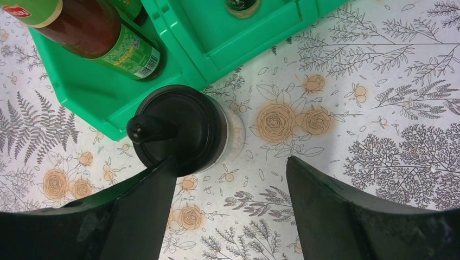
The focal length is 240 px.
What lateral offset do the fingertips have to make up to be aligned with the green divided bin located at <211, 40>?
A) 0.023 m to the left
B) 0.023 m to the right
A)
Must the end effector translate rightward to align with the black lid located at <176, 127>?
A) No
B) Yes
A)
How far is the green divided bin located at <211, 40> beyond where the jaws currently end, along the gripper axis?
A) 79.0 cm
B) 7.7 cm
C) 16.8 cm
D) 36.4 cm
C)
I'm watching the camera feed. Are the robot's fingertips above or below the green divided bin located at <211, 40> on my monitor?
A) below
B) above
A)
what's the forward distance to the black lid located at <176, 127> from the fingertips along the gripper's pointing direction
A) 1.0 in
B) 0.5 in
B)
